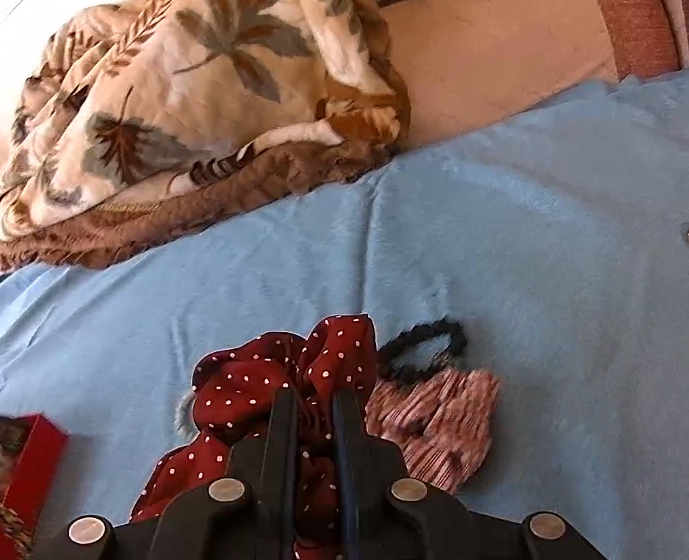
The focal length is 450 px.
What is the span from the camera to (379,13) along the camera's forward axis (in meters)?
0.361

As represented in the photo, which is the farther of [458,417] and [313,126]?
[313,126]

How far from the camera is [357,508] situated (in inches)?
2.99

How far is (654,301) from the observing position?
0.213 m

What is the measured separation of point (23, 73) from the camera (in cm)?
73.9

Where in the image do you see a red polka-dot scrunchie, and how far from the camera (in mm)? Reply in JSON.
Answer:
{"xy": [256, 386], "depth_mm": 125}

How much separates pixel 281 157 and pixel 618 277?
1.148 feet

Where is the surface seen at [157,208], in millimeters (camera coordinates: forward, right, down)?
(516, -228, -89)

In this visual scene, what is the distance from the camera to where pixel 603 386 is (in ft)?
0.648

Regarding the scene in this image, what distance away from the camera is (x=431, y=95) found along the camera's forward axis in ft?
1.462

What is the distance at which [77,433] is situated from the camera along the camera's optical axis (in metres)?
0.334

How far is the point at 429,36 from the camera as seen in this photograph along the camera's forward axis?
0.414 meters

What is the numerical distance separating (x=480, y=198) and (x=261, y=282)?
0.197 metres

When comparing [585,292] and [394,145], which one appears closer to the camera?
[585,292]

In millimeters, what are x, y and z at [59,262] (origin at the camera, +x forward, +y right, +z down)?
(589, -432, -28)

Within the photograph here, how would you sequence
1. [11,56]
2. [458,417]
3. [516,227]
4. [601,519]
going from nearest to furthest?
[601,519]
[458,417]
[516,227]
[11,56]

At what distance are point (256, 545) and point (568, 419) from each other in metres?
0.180

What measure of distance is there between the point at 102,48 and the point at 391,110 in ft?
1.517
